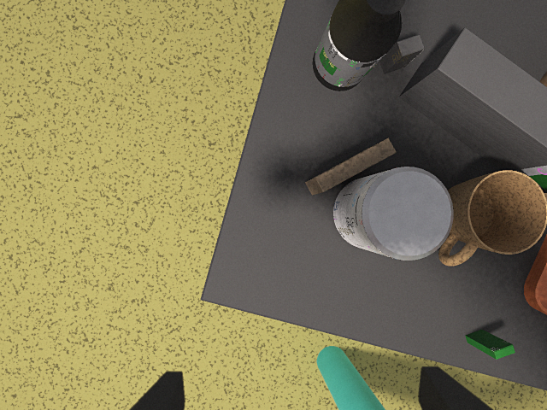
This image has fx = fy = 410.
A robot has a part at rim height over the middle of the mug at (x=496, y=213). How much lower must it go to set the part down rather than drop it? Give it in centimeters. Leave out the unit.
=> 6.8
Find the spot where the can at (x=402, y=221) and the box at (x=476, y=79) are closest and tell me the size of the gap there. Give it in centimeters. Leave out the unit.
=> 8.3
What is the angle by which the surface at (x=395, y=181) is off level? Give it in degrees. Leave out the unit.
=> 0
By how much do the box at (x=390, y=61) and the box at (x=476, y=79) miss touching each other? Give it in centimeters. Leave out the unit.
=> 1.3
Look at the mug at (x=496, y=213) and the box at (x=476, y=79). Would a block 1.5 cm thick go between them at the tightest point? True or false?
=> true
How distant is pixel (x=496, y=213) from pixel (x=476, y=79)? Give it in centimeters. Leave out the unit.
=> 15.6
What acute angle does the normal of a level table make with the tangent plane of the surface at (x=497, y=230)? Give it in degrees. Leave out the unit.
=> 7
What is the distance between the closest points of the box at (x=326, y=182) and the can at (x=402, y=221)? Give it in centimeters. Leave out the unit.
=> 0.7
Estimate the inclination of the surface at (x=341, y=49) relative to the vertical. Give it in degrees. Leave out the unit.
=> 1
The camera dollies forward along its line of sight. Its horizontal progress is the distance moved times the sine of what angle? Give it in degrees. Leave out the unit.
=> 4
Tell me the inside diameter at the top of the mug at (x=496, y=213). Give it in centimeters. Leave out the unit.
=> 7.2
